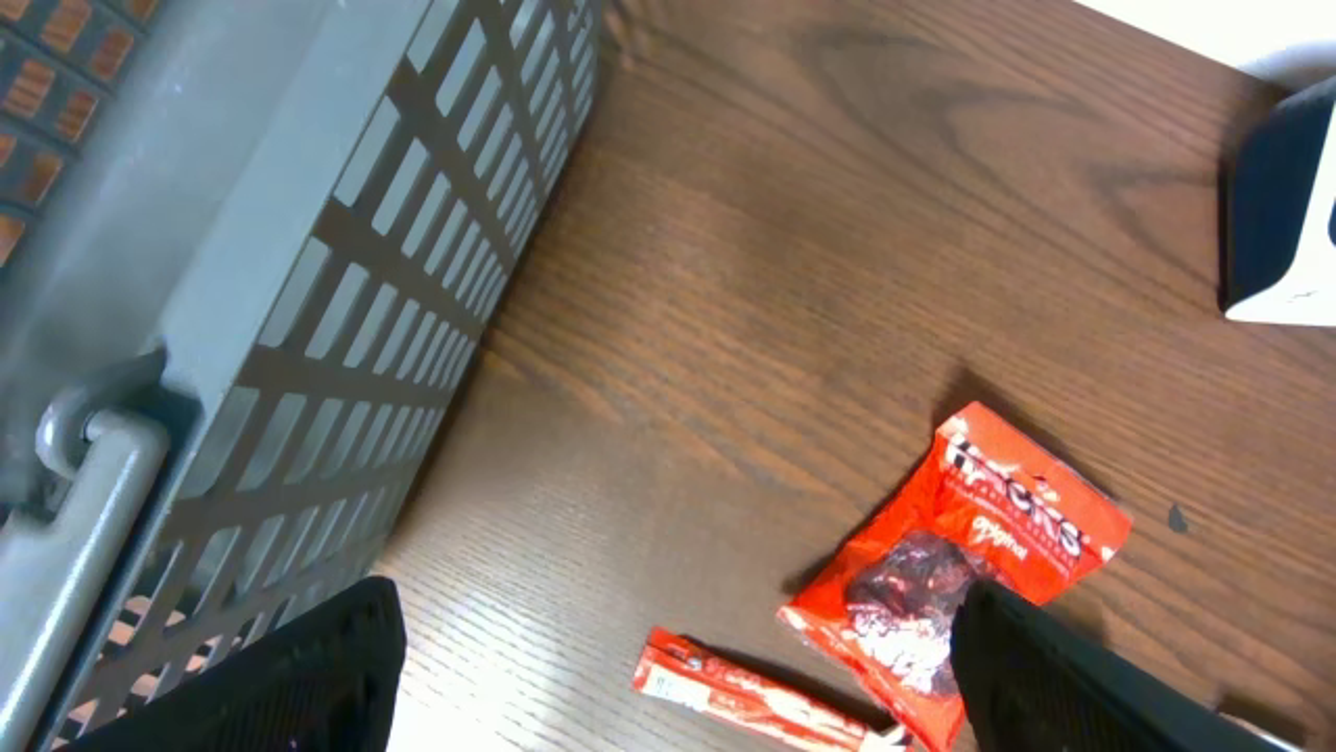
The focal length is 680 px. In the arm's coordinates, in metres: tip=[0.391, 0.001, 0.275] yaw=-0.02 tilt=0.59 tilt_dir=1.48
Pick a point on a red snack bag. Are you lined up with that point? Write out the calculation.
Red snack bag: pixel (994, 514)
Going straight down, the gripper lands at: (645, 506)
Offset right in the picture: about 0.179 m
Offset up in the picture: about -0.001 m
Picture right, in the arm's axes = (cos(yaw), sin(yaw)) = (cos(-0.02), sin(-0.02)) = (1.000, -0.020)
Picture up, in the arm's axes = (-sin(yaw), cos(yaw)) = (0.020, 1.000)
Move = offset right * picture right + offset up * picture up = 0.179 * (1.000, -0.020) + (-0.001) * (0.020, 1.000) = (0.179, -0.005) m
New position = tip + move = (0.391, 0.001) + (0.179, -0.005) = (0.570, -0.004) m
Distance to move = sqrt(0.179^2 + (-0.005)^2) = 0.179 m
Lined up (within 0.02 m)? 0.179 >= 0.02, so no
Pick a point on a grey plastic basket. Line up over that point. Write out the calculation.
Grey plastic basket: pixel (326, 147)
Going straight down, the gripper lands at: (645, 506)
Offset right in the picture: about -0.062 m
Offset up in the picture: about 0.077 m
Picture right, in the arm's axes = (cos(yaw), sin(yaw)) = (cos(-0.02), sin(-0.02)) = (1.000, -0.020)
Picture up, in the arm's axes = (-sin(yaw), cos(yaw)) = (0.020, 1.000)
Move = offset right * picture right + offset up * picture up = -0.062 * (1.000, -0.020) + 0.077 * (0.020, 1.000) = (-0.060, 0.078) m
New position = tip + move = (0.391, 0.001) + (-0.060, 0.078) = (0.331, 0.079) m
Distance to move = sqrt((-0.060)^2 + 0.078^2) = 0.098 m
Lined up before the move (within 0.02 m)? 0.098 >= 0.02, so no
